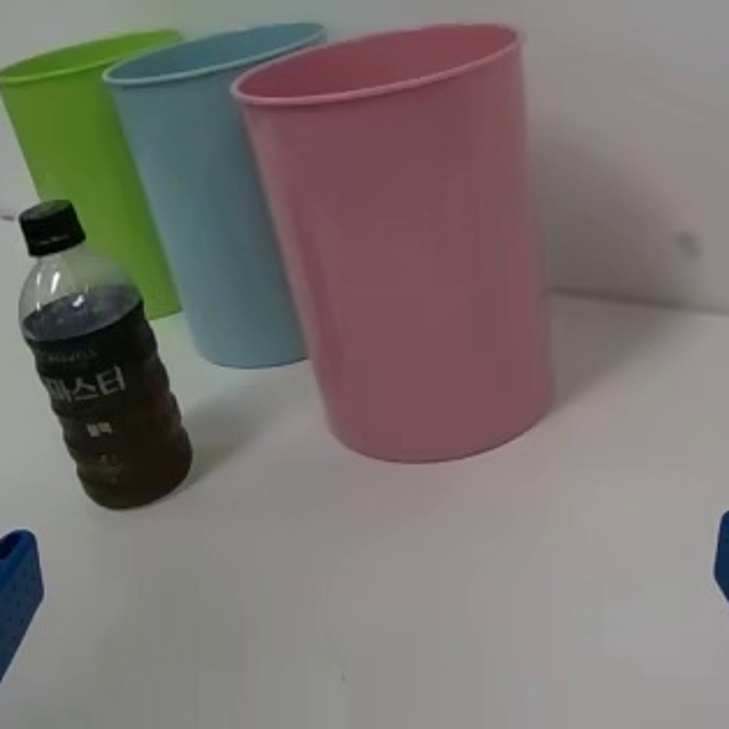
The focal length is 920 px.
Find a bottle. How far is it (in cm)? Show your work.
Location: (103, 365)
Opposite edges: (37, 204), (154, 500)
Span in pixels = √((154 - 37)² + (500 - 204)²) = 318 px
Actual span ≈ 18.6 cm
Depth = focal length · actual span / span in pixels = 920 · 18.6 / 318 = 53.8 cm
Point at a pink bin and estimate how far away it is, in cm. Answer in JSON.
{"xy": [409, 240], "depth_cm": 47.7}
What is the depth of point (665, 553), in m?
0.436
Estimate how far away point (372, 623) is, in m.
0.430
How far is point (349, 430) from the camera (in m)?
0.555
